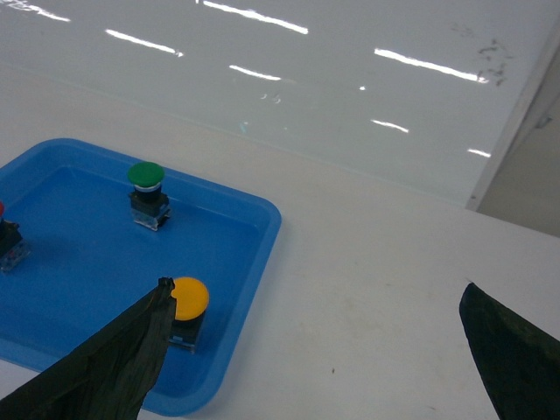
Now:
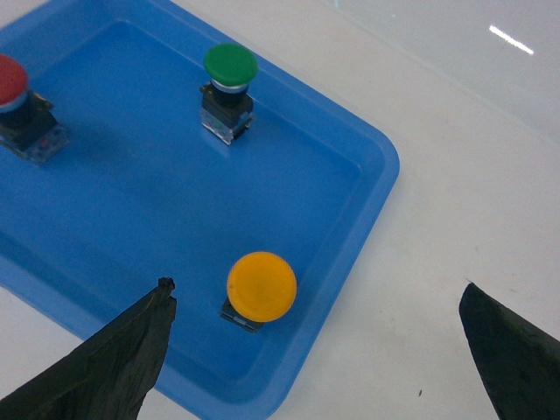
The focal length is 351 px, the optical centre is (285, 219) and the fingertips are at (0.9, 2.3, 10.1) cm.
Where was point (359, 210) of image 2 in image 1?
[256, 251]
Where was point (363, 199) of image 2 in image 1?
[259, 244]
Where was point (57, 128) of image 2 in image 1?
[22, 242]
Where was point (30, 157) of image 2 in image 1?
[1, 266]
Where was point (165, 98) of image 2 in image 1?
[104, 209]
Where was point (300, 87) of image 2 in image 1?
[203, 182]
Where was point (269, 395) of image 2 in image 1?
[209, 383]
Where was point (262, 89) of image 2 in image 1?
[176, 190]
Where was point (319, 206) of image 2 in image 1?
[230, 258]
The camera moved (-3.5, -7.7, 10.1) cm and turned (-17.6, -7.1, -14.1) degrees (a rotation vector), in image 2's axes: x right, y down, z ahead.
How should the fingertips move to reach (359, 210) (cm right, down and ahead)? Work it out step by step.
Same point in image 1: (256, 251)
Lens distortion: small
Without the rotation = (256, 251) rotated by (17.6, 7.1, 14.1) degrees = (306, 140)
Parallax in y = 140 - 210 = -70 px
Pixels from centre = 140 - 219 = -79 px
Depth = (focal length · move down - pixels from centre · move ahead) / parallax = (351 · (-7.7) - (-79) · 10.1) / (-70) = (-2702.7 - (-797.9)) / (-70) = -1904.8 / (-70) = 27.2 cm
Right of the camera = (x - centre x) · depth / focal length = (359 - 285) · 27.2 / 351 = 5.7 cm
Down from the camera = (y - centre y) · depth / focal length = (210 - 219) · 27.2 / 351 = -0.7 cm
Offset = (right, down, depth) - fingertips = (5.7, -0.7, 27.2) - (0.9, 2.3, 10.1) = (4.8, -3.0, 17.1) cm
Between the fingers? no
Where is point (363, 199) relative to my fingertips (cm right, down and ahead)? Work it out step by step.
Same point in image 1: (259, 244)
Lens distortion: small
Without the rotation = (259, 244) rotated by (17.6, 7.1, 14.1) degrees = (310, 134)
Parallax in y = 134 - 199 = -65 px
Pixels from centre = 134 - 219 = -85 px
Depth = (focal length · move down - pixels from centre · move ahead) / parallax = (351 · (-7.7) - (-85) · 10.1) / (-65) = (-2702.7 - (-858.5)) / (-65) = -1844.2 / (-65) = 28.4 cm
Right of the camera = (x - centre x) · depth / focal length = (363 - 285) · 28.4 / 351 = 6.3 cm
Down from the camera = (y - centre y) · depth / focal length = (199 - 219) · 28.4 / 351 = -1.6 cm
Offset = (right, down, depth) - fingertips = (6.3, -1.6, 28.4) - (0.9, 2.3, 10.1) = (5.4, -3.9, 18.3) cm
Between the fingers? no
